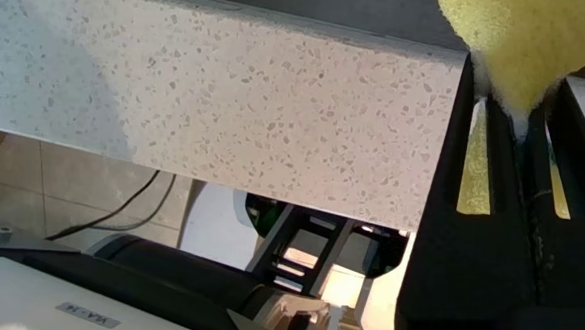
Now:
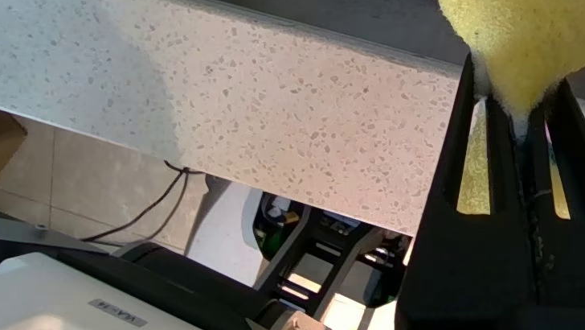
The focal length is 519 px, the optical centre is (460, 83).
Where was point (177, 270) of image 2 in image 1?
[156, 262]
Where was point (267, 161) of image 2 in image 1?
[225, 155]
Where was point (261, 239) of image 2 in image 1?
[255, 217]
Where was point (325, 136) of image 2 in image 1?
[282, 126]
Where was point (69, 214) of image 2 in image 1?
[62, 201]
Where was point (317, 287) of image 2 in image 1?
[313, 262]
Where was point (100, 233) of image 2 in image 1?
[95, 219]
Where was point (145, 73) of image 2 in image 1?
[85, 69]
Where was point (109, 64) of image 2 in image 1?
[45, 61]
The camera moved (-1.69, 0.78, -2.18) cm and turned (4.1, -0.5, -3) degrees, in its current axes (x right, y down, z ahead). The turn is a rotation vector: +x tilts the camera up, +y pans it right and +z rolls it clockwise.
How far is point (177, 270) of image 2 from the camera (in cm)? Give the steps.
Match in image 1: (156, 262)
Lens distortion: small
Corrected for the turn = (156, 262) rotated by (-4.1, 0.5, 3) degrees = (144, 287)
Disparity in x = 144 - 177 = -33 px
Pixels from centre = 144 - 460 = -316 px
Depth = (focal length * move right - pixels from centre * move ahead) / disparity = (519 * (-1.69) - (-316) * (-2.18)) / (-33) = (-877.11 - 688.88) / (-33) = -1565.99 / (-33) = 47.5 cm
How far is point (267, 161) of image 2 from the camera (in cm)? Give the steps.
Match in image 1: (225, 155)
Lens distortion: small
Corrected for the turn = (225, 155) rotated by (-4.1, 0.5, 3) degrees = (223, 180)
Disparity in x = 223 - 267 = -44 px
Pixels from centre = 223 - 460 = -237 px
Depth = (focal length * move right - pixels from centre * move ahead) / disparity = (519 * (-1.69) - (-237) * (-2.18)) / (-44) = (-877.11 - 516.66) / (-44) = -1393.77 / (-44) = 31.7 cm
